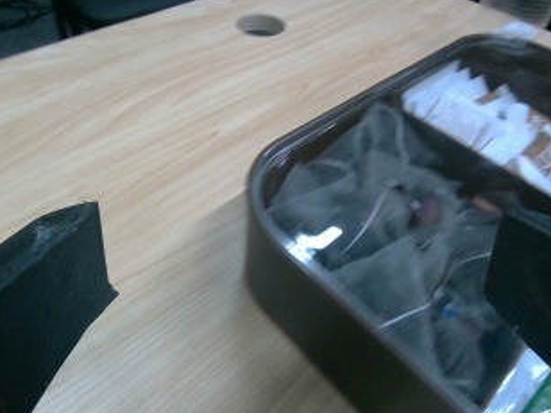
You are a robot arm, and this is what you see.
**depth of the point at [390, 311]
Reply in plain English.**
From the lens, the point at [390, 311] is about 143 millimeters away.

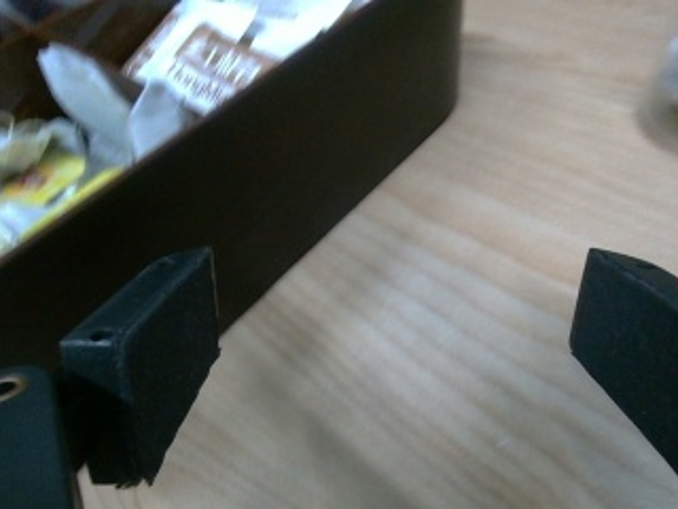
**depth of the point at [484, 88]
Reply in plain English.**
From the lens, the point at [484, 88] is about 196 millimeters away.

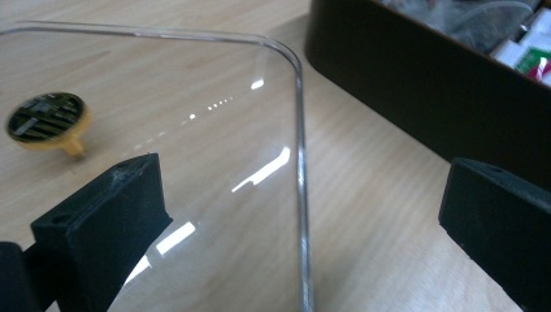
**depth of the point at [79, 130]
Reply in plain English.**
From the lens, the point at [79, 130] is about 131 millimeters away.

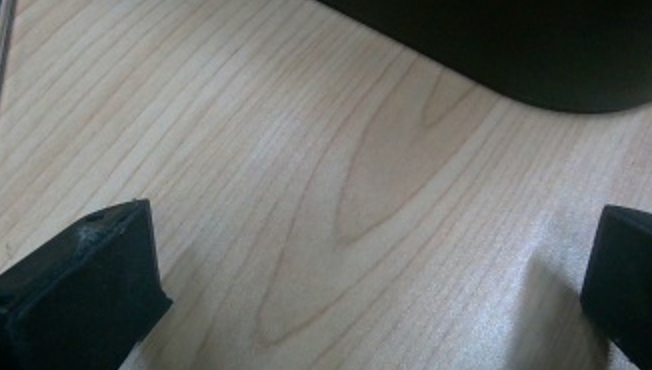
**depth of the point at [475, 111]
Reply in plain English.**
From the lens, the point at [475, 111] is about 117 millimeters away.

